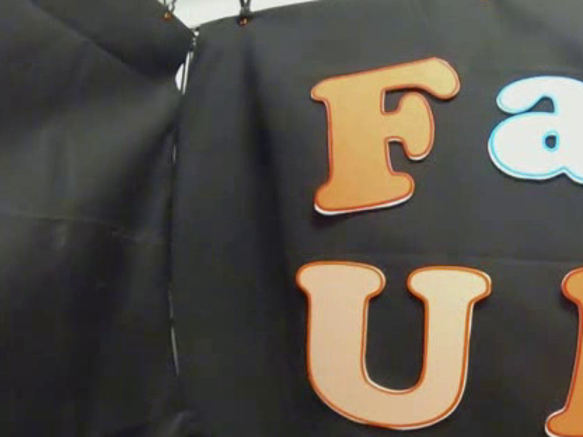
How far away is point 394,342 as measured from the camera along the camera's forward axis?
2.150ft

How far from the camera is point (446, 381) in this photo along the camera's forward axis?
60.0 centimetres

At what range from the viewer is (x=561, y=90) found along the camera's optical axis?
652 mm

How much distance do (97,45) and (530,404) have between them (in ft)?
3.34

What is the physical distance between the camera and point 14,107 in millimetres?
560

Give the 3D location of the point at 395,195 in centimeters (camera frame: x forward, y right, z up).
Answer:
(72.1, 17.0, 4.5)

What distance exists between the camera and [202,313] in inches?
32.47

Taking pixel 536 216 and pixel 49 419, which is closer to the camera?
pixel 49 419

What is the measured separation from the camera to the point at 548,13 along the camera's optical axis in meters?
0.71

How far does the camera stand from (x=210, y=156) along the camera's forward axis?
3.000 feet

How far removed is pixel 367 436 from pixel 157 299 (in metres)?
0.48

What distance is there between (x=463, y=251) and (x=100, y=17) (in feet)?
2.70

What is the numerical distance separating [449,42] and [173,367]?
89.6 cm

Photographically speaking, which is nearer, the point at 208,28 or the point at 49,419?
the point at 49,419

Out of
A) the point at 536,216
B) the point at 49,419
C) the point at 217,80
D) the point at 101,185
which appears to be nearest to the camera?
the point at 49,419

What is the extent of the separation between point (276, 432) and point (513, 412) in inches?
16.66

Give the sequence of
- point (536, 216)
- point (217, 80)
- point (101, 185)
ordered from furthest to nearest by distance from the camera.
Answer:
point (217, 80), point (101, 185), point (536, 216)

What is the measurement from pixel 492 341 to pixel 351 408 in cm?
26.0

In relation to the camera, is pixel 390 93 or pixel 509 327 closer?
pixel 509 327

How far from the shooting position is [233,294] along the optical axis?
0.82m

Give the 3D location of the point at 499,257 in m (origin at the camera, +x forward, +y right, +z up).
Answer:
(0.618, 0.311, -0.061)

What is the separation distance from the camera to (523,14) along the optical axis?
2.405 feet

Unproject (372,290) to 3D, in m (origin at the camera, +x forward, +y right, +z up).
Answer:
(0.693, 0.127, -0.130)
